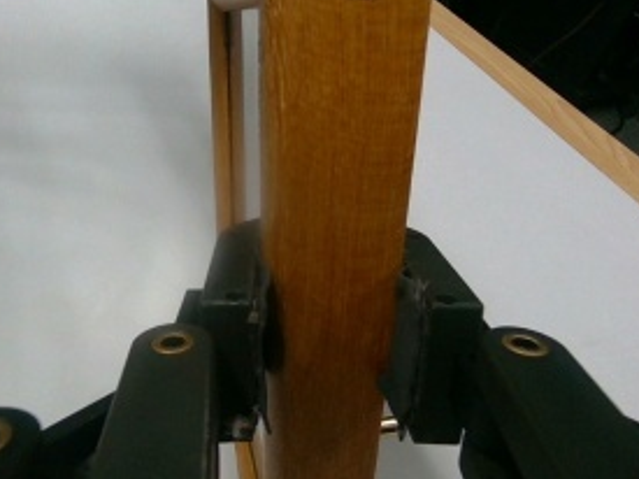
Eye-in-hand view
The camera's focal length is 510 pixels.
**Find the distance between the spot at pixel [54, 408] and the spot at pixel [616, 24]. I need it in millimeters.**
1657

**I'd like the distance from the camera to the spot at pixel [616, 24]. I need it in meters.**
1.433

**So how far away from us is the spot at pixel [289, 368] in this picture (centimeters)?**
8.7

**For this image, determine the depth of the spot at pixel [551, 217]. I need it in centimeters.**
35.0

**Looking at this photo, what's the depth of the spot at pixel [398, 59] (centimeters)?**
6.9

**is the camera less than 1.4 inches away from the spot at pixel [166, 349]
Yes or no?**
no

